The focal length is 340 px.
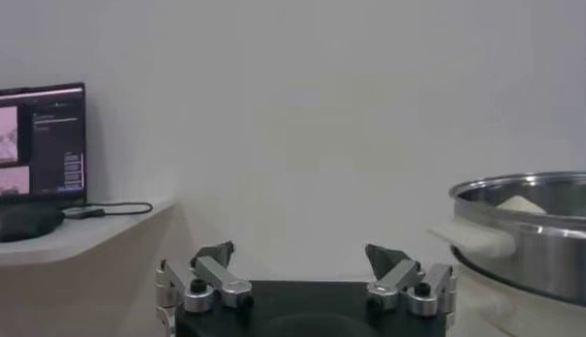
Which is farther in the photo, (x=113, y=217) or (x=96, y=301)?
(x=96, y=301)

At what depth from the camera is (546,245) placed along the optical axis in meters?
0.288

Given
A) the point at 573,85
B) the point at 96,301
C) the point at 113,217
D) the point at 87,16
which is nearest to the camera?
the point at 113,217

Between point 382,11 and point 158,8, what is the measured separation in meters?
0.457

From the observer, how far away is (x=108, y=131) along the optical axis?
0.720 m

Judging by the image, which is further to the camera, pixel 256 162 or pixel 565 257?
pixel 256 162

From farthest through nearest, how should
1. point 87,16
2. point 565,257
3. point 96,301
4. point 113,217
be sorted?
1. point 96,301
2. point 87,16
3. point 113,217
4. point 565,257

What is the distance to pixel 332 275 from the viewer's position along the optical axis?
0.719 metres

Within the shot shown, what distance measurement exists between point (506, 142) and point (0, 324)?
1186mm

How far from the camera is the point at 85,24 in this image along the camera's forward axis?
70.7 centimetres

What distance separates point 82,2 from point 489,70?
845mm

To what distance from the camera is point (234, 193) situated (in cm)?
71.3

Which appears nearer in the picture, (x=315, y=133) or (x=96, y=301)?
(x=315, y=133)

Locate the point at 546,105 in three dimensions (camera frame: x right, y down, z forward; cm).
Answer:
(48.9, -12.0, 65.6)

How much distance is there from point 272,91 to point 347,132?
17.4 cm

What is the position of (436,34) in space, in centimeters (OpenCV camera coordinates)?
(28.0, -26.0, 66.0)

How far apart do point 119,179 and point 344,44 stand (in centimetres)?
55.0

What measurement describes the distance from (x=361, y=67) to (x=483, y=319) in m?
0.481

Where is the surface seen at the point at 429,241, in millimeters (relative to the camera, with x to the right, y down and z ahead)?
(279, 149, 699)

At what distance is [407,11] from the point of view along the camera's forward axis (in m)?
0.661

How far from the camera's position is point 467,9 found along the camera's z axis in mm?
653

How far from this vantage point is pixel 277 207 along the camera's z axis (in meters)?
0.710

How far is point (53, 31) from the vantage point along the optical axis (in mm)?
714
